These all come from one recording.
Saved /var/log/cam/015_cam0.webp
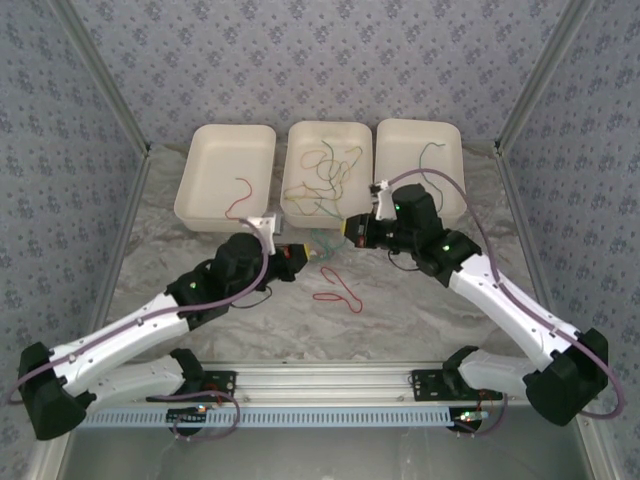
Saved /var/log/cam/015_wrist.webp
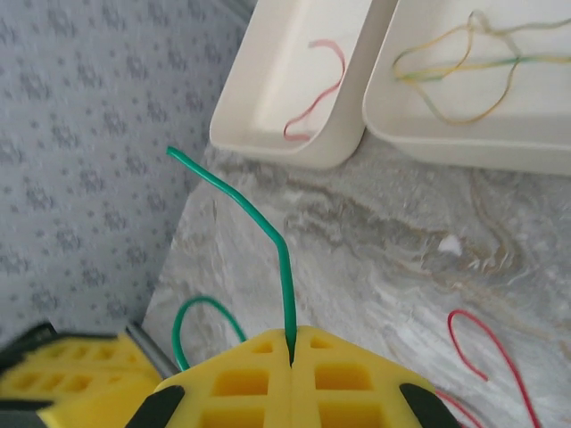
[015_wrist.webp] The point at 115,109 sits 65 centimetres from the camera.
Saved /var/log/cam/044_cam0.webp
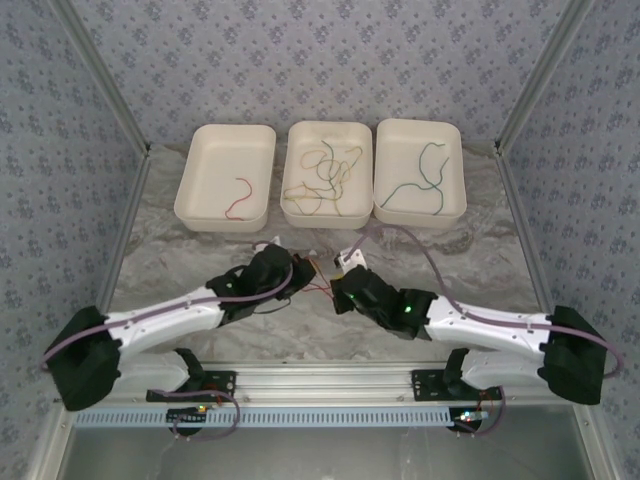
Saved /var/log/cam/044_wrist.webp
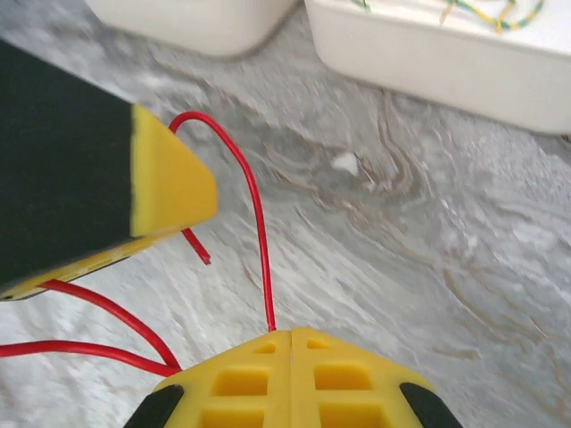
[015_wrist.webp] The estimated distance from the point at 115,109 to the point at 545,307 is 70 centimetres.
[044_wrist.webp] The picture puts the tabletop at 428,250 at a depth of 23 centimetres.
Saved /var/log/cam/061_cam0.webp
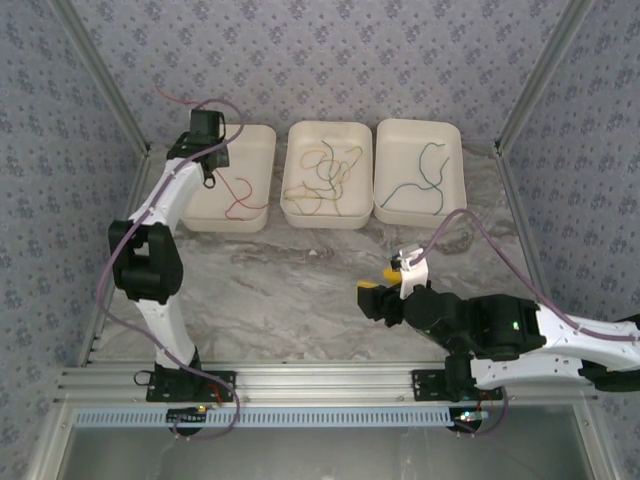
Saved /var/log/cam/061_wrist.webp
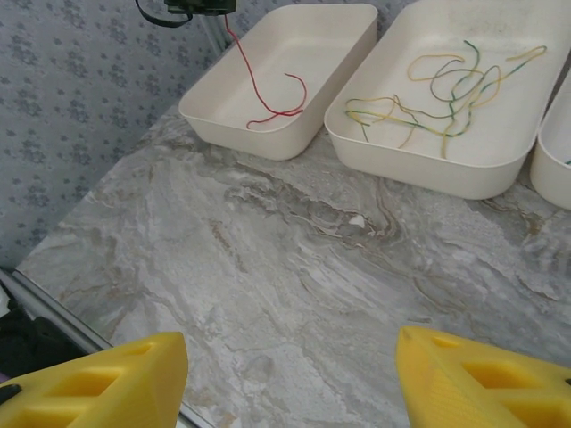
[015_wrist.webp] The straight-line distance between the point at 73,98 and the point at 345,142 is 50 centimetres.
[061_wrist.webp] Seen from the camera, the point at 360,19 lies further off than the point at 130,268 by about 12 centimetres.
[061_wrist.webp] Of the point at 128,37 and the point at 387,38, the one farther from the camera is the point at 128,37.
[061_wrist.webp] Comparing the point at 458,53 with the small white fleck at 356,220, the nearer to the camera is the small white fleck at 356,220.
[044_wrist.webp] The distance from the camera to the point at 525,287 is 21 centimetres.
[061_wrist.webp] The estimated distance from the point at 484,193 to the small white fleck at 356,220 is 15 centimetres.
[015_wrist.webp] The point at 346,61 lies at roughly 48 centimetres from the camera.
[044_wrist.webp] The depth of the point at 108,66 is 38 centimetres.
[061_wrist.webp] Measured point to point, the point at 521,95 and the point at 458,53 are 15 centimetres apart.
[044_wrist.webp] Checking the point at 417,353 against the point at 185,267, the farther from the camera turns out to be the point at 185,267.
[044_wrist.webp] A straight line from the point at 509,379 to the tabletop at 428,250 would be 8 centimetres long.
